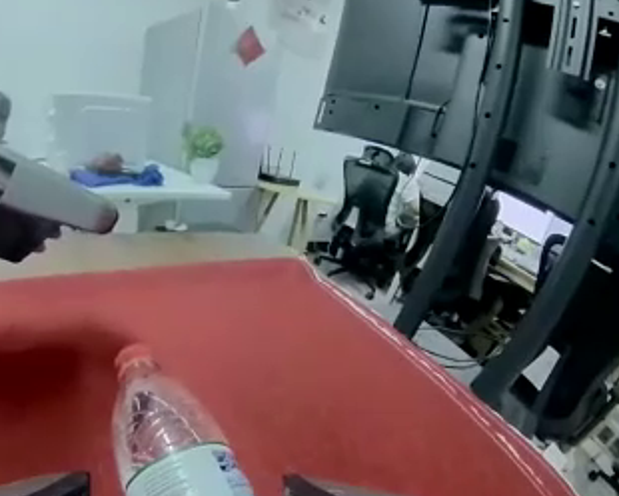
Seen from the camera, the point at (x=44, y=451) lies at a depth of 11.5 cm.
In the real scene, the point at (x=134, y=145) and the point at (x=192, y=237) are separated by 56.5 cm, point to point.
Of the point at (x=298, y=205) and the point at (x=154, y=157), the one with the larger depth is the point at (x=298, y=205).
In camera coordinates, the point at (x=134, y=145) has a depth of 90.4 cm.
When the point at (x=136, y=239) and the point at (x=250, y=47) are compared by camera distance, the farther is the point at (x=250, y=47).
